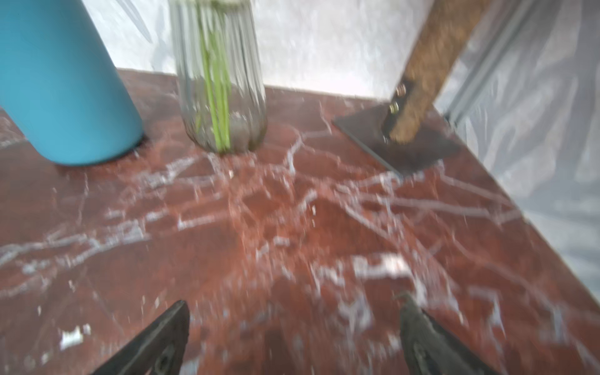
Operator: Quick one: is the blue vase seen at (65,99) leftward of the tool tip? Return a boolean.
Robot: true
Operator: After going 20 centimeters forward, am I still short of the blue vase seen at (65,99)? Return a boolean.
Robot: false
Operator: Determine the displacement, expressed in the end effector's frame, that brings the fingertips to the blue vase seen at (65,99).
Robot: left: 20.0 centimeters, up: 7.1 centimeters, forward: 13.3 centimeters
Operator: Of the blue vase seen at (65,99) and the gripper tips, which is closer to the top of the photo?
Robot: the blue vase seen at (65,99)
